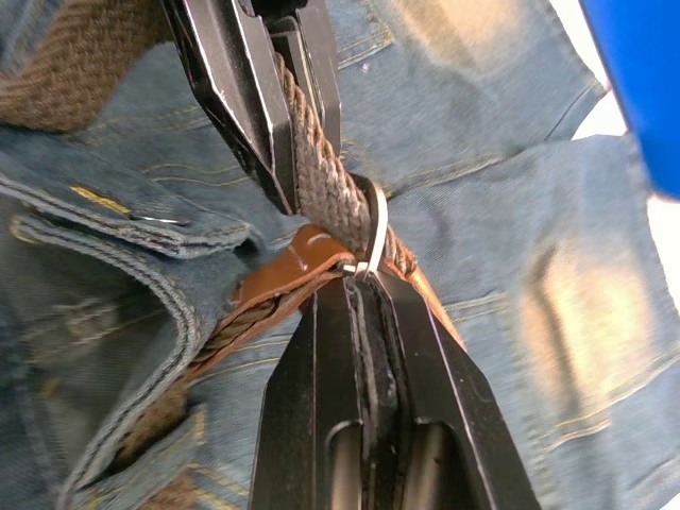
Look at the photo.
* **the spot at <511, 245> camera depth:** 27.4cm.
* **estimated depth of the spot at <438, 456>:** 6.0cm.
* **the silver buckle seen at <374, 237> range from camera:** 9.6cm.
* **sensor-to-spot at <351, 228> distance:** 10.1cm.
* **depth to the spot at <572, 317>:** 28.6cm.
